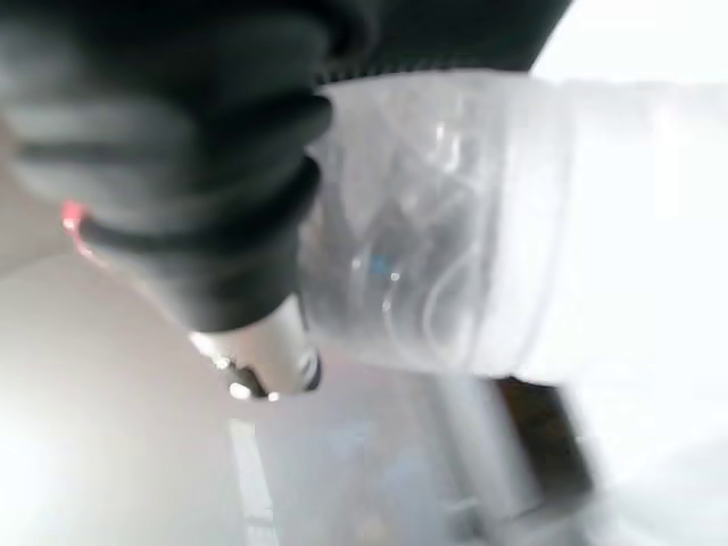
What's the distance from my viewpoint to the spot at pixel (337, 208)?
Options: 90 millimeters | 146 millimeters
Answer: 90 millimeters
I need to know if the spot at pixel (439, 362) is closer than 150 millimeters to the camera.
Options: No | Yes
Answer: Yes
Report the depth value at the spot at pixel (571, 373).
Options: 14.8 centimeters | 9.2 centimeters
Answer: 9.2 centimeters
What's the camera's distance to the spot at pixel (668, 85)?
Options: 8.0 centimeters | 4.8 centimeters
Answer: 8.0 centimeters
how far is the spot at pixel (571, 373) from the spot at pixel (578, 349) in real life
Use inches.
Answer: 0.4 inches
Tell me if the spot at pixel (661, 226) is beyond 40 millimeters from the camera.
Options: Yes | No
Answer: Yes
